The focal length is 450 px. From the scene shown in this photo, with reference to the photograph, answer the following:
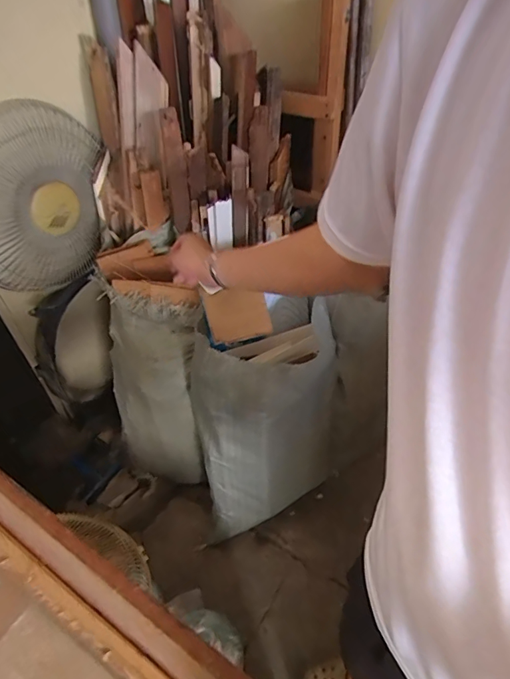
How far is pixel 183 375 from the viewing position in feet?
3.621

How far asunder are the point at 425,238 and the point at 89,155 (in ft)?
3.726

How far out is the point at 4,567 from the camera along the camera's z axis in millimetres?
530

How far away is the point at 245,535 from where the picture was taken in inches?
51.81

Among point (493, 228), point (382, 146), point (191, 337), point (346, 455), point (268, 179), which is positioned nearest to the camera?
point (493, 228)

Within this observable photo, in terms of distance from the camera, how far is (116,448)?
5.030 ft

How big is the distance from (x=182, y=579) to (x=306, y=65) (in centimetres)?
141.0

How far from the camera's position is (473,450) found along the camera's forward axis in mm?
266

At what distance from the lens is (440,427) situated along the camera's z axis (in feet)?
0.919

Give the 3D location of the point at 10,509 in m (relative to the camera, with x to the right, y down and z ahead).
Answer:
(-0.304, 0.213, 0.563)

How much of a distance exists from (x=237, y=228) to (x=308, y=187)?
320 mm

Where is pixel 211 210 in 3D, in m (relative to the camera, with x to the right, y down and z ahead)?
(-0.102, -0.299, 1.066)

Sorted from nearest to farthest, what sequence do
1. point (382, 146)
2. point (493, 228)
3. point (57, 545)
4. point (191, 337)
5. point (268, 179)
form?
1. point (493, 228)
2. point (382, 146)
3. point (57, 545)
4. point (191, 337)
5. point (268, 179)

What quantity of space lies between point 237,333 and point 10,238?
561 millimetres

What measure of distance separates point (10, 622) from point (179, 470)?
858mm

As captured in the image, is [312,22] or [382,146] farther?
[312,22]

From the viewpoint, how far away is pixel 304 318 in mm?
1083

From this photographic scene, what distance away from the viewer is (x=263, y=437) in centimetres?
106.5

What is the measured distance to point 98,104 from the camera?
1.117 meters

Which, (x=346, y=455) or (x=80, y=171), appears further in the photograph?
(x=346, y=455)

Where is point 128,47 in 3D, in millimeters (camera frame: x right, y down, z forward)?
(-286, -661, 1049)

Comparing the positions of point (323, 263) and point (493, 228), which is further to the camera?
point (323, 263)

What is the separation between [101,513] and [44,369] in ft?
1.515
